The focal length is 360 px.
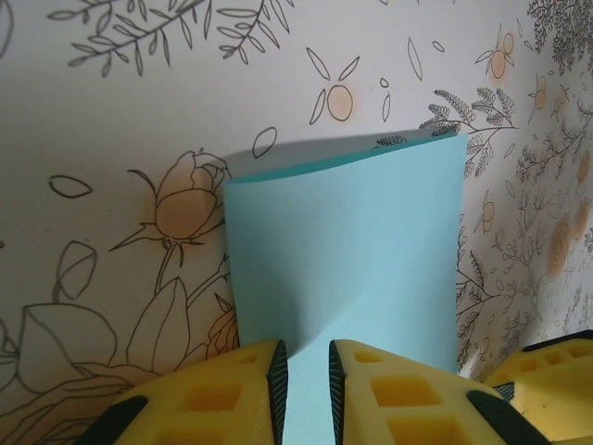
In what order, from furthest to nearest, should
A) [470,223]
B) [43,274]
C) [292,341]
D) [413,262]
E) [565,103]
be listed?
1. [565,103]
2. [470,223]
3. [413,262]
4. [292,341]
5. [43,274]

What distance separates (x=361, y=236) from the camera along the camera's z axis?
10.7cm

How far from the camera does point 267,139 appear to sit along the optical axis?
0.08 metres

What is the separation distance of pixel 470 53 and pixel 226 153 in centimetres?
10.4

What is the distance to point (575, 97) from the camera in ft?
0.67

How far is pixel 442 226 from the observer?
0.14 metres

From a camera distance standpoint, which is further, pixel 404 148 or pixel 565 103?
pixel 565 103

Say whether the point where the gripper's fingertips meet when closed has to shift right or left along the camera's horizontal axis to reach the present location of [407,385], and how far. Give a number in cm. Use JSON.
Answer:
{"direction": "right", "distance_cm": 1.9}

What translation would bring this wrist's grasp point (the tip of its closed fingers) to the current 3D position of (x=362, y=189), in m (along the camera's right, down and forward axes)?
(0.016, -0.044, 0.010)

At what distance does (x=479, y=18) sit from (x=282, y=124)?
97 millimetres

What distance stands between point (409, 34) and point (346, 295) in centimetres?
8.0

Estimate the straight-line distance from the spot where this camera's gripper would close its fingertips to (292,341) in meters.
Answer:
0.006

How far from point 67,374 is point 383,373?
0.193ft

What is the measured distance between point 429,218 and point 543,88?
0.11 metres

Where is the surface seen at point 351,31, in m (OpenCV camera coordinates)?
(0.014, -0.050, 0.093)

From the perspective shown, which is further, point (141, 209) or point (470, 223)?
point (470, 223)

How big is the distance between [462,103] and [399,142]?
39mm

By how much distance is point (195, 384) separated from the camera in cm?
6.8

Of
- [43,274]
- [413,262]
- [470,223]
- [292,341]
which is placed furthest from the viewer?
[470,223]

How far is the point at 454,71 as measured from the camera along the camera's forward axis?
0.12 meters

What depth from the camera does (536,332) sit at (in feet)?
0.74

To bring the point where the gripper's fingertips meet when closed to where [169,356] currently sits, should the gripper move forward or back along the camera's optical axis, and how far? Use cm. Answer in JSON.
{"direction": "back", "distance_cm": 1.7}

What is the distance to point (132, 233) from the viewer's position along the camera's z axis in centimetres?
6.8

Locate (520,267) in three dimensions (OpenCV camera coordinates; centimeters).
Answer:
(11.7, 2.4, 19.0)

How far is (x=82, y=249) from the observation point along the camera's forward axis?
0.06 metres

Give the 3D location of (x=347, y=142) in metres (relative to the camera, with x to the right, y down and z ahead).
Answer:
(0.013, -0.022, 0.099)

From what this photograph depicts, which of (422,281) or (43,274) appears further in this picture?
(422,281)
